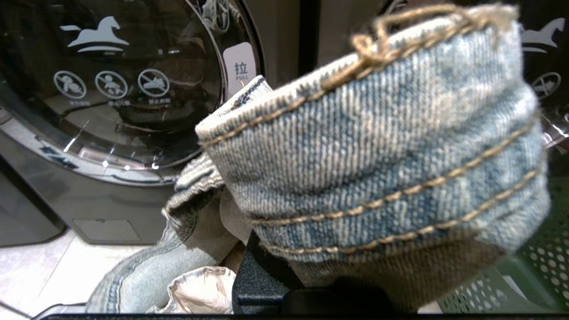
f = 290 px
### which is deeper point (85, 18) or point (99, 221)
point (99, 221)

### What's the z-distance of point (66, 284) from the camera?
approx. 80.7 centimeters

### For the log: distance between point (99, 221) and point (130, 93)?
approx. 44.3 centimeters

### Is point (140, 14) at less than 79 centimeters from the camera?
yes

